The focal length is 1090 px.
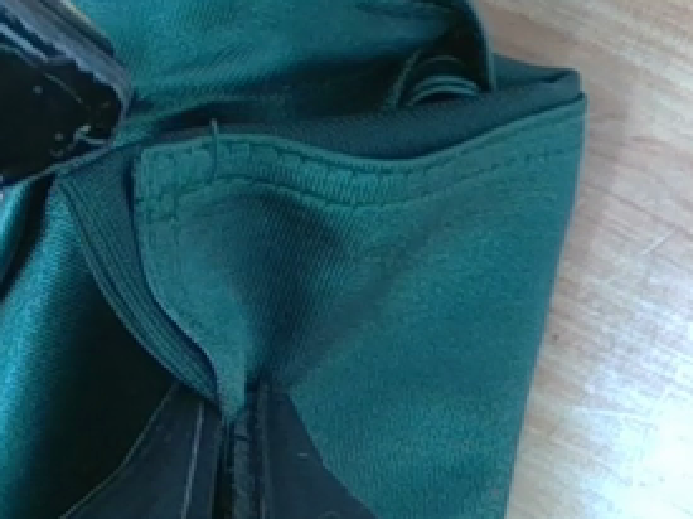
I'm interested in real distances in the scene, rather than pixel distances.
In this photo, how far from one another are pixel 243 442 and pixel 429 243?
0.05 meters

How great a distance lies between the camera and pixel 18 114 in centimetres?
12.3

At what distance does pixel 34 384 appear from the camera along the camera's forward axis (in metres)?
0.14

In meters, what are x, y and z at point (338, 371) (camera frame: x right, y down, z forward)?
(-0.002, 0.016, 0.153)

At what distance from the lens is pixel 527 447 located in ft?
0.60

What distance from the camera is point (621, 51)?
0.18m

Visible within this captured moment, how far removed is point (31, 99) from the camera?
0.12 meters

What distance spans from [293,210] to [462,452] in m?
0.05

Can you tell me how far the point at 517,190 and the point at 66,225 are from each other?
6.6cm

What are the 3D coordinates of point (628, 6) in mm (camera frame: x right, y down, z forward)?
(44, -40, 178)

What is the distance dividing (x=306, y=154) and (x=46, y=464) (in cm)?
5.6

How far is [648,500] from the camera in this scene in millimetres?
180

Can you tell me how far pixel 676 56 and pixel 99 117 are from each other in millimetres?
94

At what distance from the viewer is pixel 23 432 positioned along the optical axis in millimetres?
146

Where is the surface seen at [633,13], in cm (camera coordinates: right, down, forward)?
(4.4, -3.9, 17.8)

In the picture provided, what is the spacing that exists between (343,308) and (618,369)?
55mm

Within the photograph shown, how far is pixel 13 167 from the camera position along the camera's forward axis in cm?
12.9

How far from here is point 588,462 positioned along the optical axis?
0.18 metres
